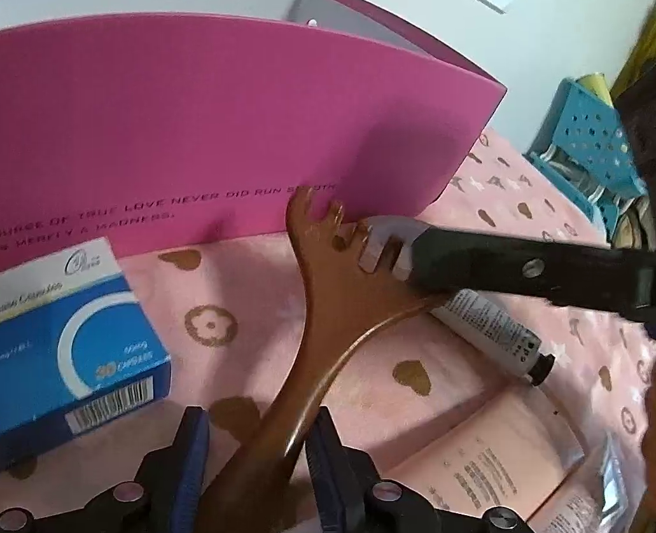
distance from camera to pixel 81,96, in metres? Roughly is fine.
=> 0.09m
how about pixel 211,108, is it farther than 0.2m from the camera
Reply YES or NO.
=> NO
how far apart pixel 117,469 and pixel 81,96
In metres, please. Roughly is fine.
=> 0.12m
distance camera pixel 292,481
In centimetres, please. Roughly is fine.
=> 12cm
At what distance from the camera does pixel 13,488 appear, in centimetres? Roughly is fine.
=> 8cm
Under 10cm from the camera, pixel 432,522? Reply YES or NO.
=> YES
